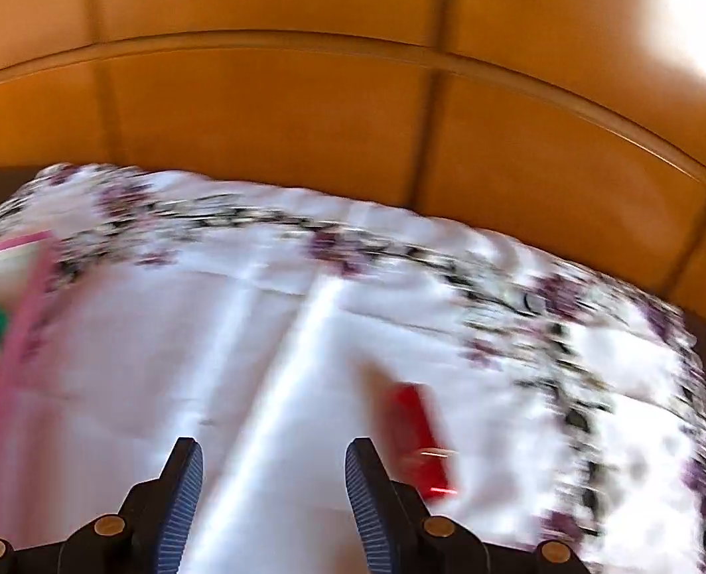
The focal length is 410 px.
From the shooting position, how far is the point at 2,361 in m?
0.17

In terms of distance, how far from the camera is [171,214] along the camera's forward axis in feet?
1.16

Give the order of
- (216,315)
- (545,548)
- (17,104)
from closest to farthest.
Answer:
(545,548) < (216,315) < (17,104)

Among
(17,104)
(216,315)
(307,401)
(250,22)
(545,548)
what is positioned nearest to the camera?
(545,548)

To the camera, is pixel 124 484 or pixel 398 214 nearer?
pixel 124 484

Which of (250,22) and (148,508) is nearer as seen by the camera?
(148,508)

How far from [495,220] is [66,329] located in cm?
43.7

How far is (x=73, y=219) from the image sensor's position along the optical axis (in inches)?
13.12

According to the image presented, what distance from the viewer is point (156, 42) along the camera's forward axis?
1.182ft

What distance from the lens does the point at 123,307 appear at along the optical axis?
0.26 m

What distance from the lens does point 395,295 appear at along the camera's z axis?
313mm

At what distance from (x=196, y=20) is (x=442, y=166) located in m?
0.30

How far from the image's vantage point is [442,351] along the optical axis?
0.28 metres

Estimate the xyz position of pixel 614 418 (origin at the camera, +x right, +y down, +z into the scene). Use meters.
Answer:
(0.209, 0.090, 0.259)

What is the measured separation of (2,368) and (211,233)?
20.7 centimetres

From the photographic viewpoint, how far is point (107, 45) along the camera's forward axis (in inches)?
14.18

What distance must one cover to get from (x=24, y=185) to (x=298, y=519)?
0.51m

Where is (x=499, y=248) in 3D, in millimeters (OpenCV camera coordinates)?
(145, -40, 383)

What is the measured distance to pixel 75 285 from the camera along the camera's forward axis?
0.890 feet

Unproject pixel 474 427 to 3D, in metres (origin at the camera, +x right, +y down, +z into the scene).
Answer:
(0.079, 0.084, 0.238)

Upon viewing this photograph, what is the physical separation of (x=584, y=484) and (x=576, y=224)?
312mm

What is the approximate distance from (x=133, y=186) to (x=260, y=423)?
0.32m

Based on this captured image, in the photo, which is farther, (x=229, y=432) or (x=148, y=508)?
(x=229, y=432)
